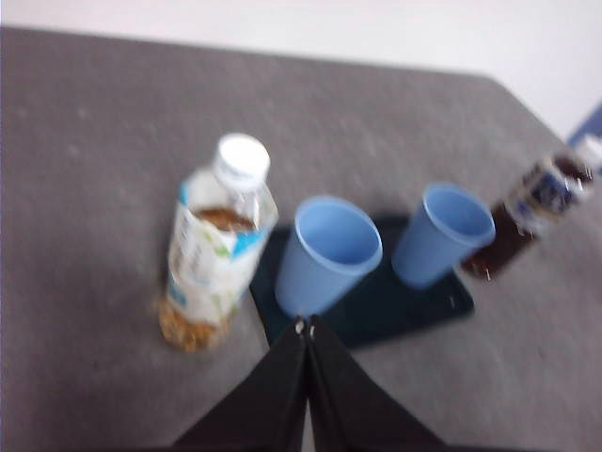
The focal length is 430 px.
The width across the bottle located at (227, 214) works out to 6.2 cm.
